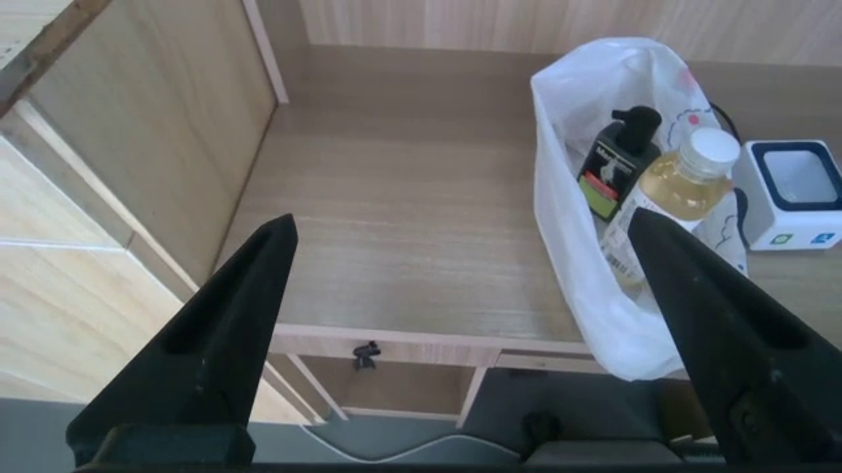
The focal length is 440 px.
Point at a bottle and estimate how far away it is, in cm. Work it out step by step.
Pixel: (682, 185)
Edges: (641, 177), (693, 227)
Size in pixels = √((693 − 641)² + (227 − 177)²) = 72 px
Real size ≈ 5.8 cm
Distance from the camera = focal length × real size ÷ size in pixels = 440 × 5.8 ÷ 72 = 35.4 cm
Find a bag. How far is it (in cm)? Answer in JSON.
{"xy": [621, 72], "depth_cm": 49.2}
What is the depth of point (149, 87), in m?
0.354
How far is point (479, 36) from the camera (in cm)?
65.2
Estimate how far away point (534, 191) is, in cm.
48.6
